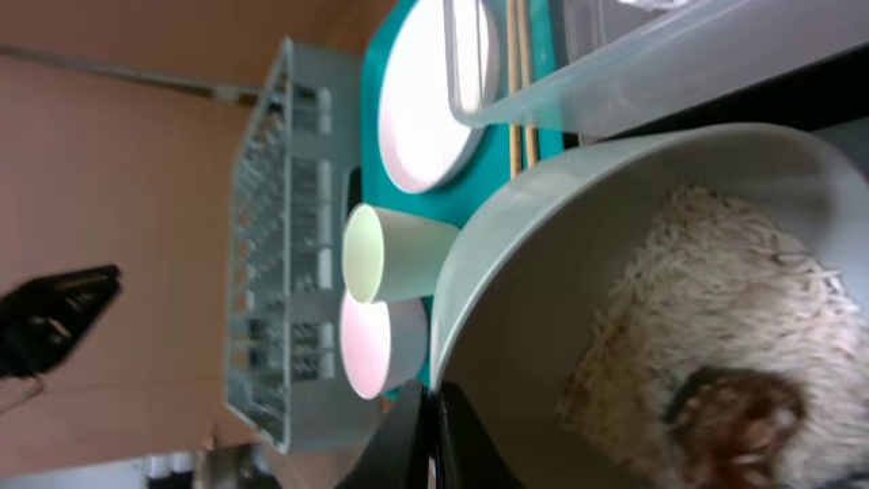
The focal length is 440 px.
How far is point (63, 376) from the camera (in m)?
0.842
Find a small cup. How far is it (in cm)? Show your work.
Location: (397, 243)
Opposite edges: (384, 301), (405, 214)
Span in pixels = √((405 - 384)² + (301 - 214)²) = 89 px
Physical span ≈ 6.6 cm
Depth = focal length · physical span / span in pixels = 440 · 6.6 / 89 = 32.6 cm
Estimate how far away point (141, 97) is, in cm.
97.2
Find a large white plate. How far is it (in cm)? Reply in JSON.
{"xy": [427, 143], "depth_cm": 41.5}
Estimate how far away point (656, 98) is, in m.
0.171
